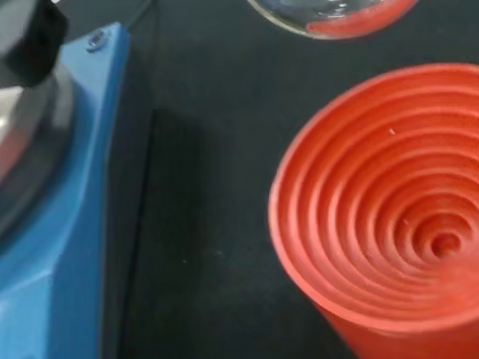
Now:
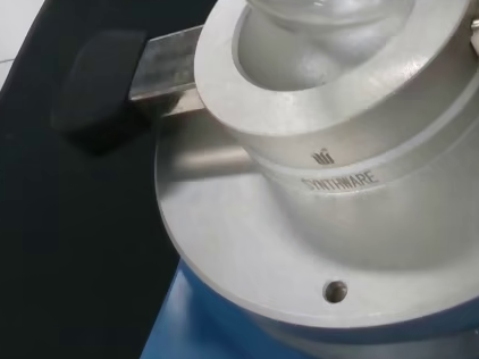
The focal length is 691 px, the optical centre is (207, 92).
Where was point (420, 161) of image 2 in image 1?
out of view
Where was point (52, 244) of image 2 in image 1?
out of view
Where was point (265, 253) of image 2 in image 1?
out of view
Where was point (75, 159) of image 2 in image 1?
out of view
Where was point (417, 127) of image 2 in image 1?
out of view
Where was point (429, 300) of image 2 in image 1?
out of view
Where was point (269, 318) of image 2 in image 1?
out of view
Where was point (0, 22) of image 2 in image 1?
out of view
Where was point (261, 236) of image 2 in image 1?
out of view
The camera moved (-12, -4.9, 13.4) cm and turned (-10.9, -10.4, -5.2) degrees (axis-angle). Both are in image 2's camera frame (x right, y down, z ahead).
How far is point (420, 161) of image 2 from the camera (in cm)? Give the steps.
In image 1: out of view, so can't triangulate
Depth ≈ 16.6 cm
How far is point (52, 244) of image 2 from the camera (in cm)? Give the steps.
In image 1: out of view, so can't triangulate
Depth ≈ 37.6 cm
